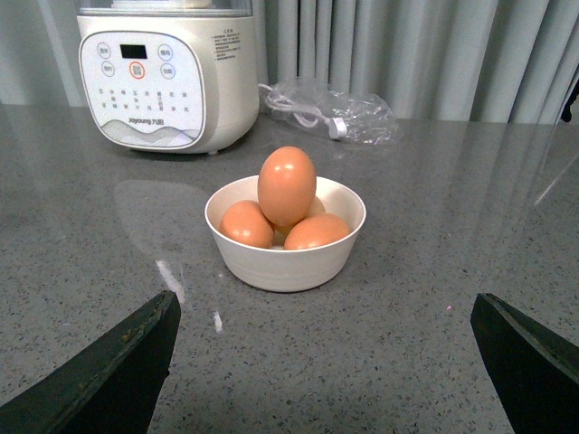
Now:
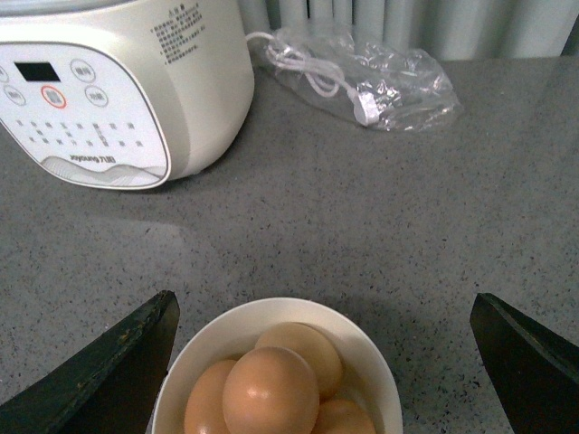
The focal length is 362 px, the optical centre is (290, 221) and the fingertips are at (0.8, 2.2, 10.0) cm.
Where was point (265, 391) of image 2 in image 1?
[288, 168]
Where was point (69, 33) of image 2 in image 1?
[165, 27]
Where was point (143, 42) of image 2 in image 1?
[206, 42]
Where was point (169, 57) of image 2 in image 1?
[218, 56]
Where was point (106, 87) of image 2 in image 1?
[177, 64]
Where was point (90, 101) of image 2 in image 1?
[161, 74]
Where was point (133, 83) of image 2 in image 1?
[195, 63]
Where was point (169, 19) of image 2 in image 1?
[223, 34]
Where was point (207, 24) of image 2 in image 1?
[242, 47]
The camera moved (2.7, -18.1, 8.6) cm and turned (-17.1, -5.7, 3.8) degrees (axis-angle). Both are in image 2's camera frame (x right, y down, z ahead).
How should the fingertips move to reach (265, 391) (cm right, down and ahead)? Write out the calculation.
In image 1: (288, 168)
Lens distortion: small
Corrected for the turn = (288, 168) rotated by (17.1, 5.7, -3.8) degrees = (318, 47)
Shift in y = 47 − 391 = -344 px
Pixels from centre = 47 − 221 = -174 px
Depth = (focal length × move down − pixels from centre × move ahead) ÷ shift = (362 × (-18.1) − (-174) × 8.6) ÷ (-344) = (-6552.2 − (-1496.4)) ÷ (-344) = -5055.8 ÷ (-344) = 14.7 cm
Right of the camera = (x − centre x) × depth ÷ focal length = (265 − 290) × 14.7 ÷ 362 = -1.0 cm
Down from the camera = (y − centre y) × depth ÷ focal length = (391 − 221) × 14.7 ÷ 362 = 6.9 cm
From the fingertips = (right, down, depth) − fingertips = (-1.0, 6.9, 14.7) − (0.8, 2.2, 10.0) = (-1.8, 4.7, 4.7) cm
Between the fingers? no
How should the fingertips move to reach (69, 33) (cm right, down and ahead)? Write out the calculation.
In image 1: (165, 27)
Lens distortion: small
Corrected for the turn = (165, 27) rotated by (17.1, 5.7, -3.8) degrees = (161, -123)
Shift in y = -123 − 33 = -156 px
Pixels from centre = -123 − 221 = -344 px
Depth = (focal length × move down − pixels from centre × move ahead) ÷ shift = (362 × (-18.1) − (-344) × 8.6) ÷ (-156) = (-6552.2 − (-2958.4)) ÷ (-156) = -3593.8 ÷ (-156) = 23.0 cm
Right of the camera ≈ -14.3 cm
Down from the camera ≈ -12.2 cm
From the fingertips = (right, down, depth) − fingertips = (-14.3, -12.2, 23.0) − (0.8, 2.2, 10.0) = (-15.1, -14.4, 13.0) cm
Between the fingers? no
